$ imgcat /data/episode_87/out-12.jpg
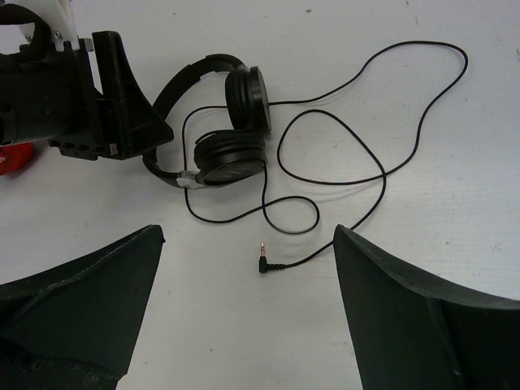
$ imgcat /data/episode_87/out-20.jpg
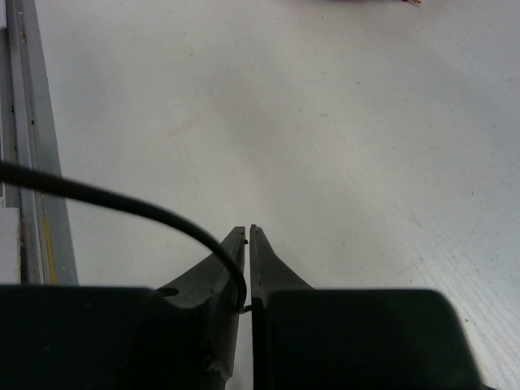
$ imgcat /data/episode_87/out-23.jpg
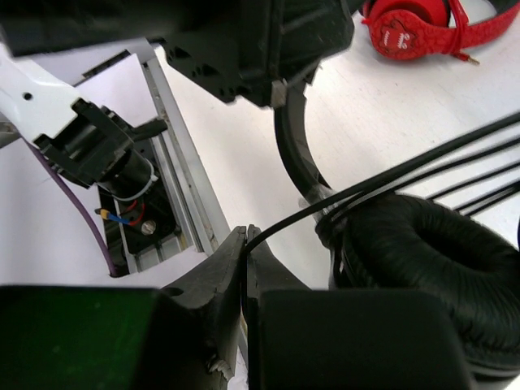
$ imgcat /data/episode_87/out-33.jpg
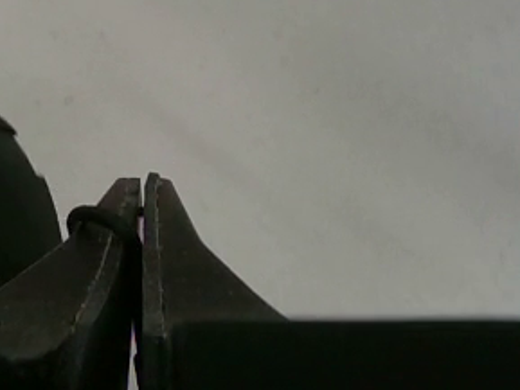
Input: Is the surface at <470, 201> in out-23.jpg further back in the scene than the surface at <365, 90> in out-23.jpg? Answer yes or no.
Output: No
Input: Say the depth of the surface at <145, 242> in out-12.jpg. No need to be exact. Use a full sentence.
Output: The surface at <145, 242> in out-12.jpg sits 13cm from the camera.
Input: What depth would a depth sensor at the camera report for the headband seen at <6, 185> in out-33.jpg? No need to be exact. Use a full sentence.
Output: Seen from the camera, the headband seen at <6, 185> in out-33.jpg lies at a depth of 16cm.
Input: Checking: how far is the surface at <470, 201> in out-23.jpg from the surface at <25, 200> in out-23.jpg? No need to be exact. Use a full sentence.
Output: The estimated distance from the surface at <25, 200> in out-23.jpg to the surface at <470, 201> in out-23.jpg is 61cm.
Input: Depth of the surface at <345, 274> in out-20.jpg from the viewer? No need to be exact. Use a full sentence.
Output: From the lens, the surface at <345, 274> in out-20.jpg is about 19cm away.
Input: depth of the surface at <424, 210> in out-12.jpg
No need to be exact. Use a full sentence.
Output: The distance between the lens and the surface at <424, 210> in out-12.jpg is 27cm.
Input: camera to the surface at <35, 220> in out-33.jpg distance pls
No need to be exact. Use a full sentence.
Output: Measured from the camera, the surface at <35, 220> in out-33.jpg is 16cm away.
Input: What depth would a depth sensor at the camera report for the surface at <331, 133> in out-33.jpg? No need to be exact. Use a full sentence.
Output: The distance between the lens and the surface at <331, 133> in out-33.jpg is 36cm.
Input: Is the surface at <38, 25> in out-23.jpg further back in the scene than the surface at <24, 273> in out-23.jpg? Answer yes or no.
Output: No
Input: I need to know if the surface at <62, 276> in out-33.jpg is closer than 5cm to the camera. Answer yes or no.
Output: No
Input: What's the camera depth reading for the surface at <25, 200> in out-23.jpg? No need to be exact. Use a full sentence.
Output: From where the picture was taken, the surface at <25, 200> in out-23.jpg is about 50cm away.
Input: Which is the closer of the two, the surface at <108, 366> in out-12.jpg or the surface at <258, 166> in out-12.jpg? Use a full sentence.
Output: Depth-wise, of the surface at <108, 366> in out-12.jpg and the surface at <258, 166> in out-12.jpg, the nearer is the surface at <108, 366> in out-12.jpg.
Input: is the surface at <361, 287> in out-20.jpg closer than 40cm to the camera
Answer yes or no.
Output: Yes
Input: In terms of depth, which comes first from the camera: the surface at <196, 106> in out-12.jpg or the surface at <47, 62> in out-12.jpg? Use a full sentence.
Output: Of the surface at <196, 106> in out-12.jpg and the surface at <47, 62> in out-12.jpg, the shallower in depth is the surface at <47, 62> in out-12.jpg.
